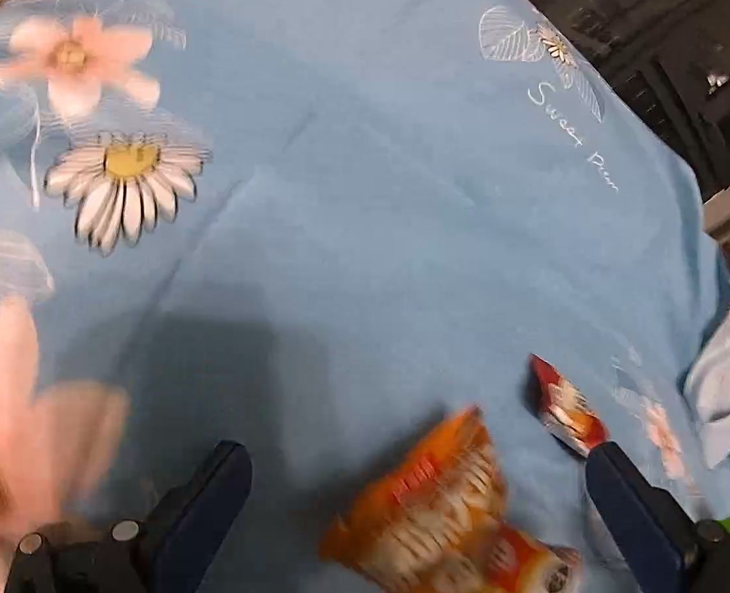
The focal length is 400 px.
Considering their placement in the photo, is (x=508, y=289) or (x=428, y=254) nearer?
(x=428, y=254)

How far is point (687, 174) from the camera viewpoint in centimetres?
41.6

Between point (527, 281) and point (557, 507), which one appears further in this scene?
point (527, 281)

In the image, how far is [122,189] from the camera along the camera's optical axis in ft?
0.38

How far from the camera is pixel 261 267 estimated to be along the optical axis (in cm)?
14.4

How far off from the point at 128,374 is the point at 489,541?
111mm

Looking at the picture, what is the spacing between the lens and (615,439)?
0.26 meters

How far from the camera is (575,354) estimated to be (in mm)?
289

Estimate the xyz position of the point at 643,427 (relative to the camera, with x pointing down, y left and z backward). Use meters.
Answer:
(0.124, -0.268, -0.306)

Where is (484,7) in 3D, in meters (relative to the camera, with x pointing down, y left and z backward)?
(-0.288, -0.102, -0.306)

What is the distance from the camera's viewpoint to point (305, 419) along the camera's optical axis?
124mm

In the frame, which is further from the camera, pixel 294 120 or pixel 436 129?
pixel 436 129

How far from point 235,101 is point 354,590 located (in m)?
0.23

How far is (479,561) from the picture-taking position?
3.47 inches

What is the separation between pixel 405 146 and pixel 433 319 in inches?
6.32

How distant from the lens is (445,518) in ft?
0.31

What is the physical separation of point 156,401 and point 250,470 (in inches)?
1.27

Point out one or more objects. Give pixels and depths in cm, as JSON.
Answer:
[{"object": "orange snack packet", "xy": [462, 551], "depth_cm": 9.0}, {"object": "red packet", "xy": [564, 407], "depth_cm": 20.4}, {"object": "blue flowered cloth", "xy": [358, 165], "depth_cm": 23.0}]
